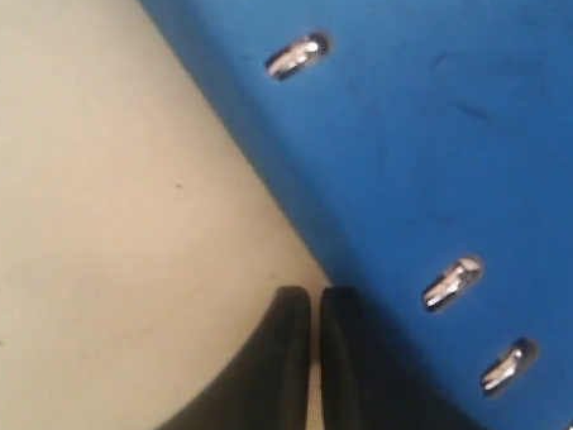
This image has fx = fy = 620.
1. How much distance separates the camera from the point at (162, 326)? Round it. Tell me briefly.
Estimated at 14 centimetres.
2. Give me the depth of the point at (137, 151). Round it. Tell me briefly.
Roughly 14 centimetres.
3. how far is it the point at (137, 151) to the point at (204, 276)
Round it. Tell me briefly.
~3 centimetres
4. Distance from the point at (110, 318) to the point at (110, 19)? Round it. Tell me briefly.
Straight line: 7 centimetres.
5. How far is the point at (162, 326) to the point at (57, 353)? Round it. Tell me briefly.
Straight line: 2 centimetres.
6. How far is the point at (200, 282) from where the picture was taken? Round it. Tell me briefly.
Somewhere near 14 centimetres.
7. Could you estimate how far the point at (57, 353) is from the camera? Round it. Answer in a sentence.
The depth is 13 centimetres.
